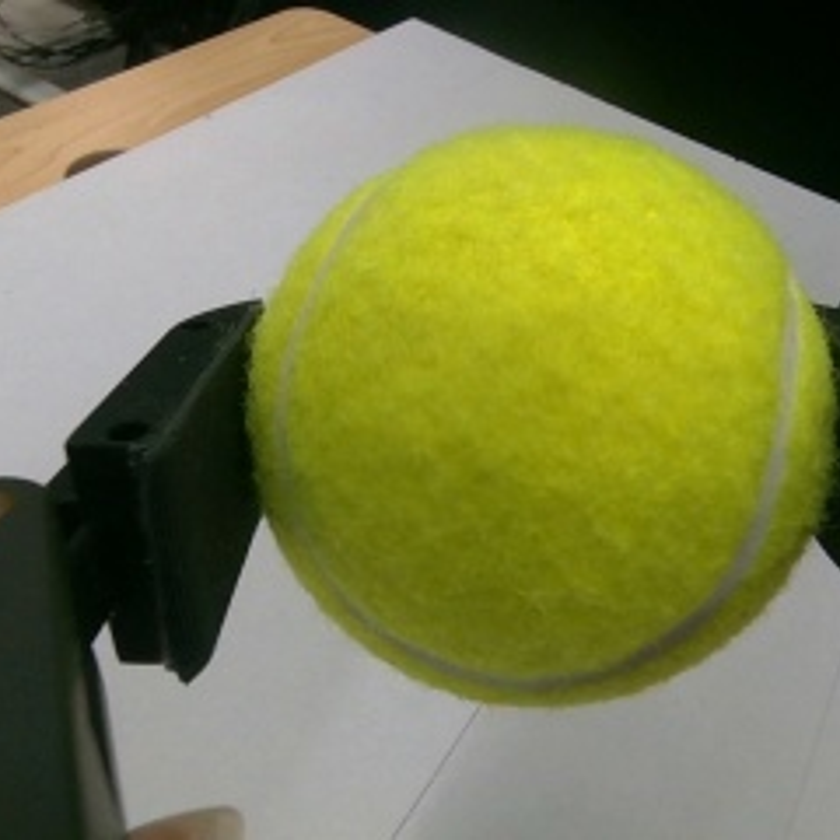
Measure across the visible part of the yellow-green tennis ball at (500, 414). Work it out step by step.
True size ≈ 6.7 cm
Opposite edges: (250, 414), (831, 414)
Size in pixels = 831 − 250 = 581 px
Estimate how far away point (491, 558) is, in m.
0.08
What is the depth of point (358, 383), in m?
0.08
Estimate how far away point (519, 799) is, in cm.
21.2
